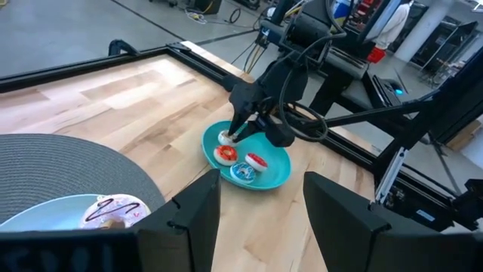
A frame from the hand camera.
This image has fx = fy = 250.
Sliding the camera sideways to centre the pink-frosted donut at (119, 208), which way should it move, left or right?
left

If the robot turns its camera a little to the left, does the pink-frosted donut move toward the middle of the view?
yes

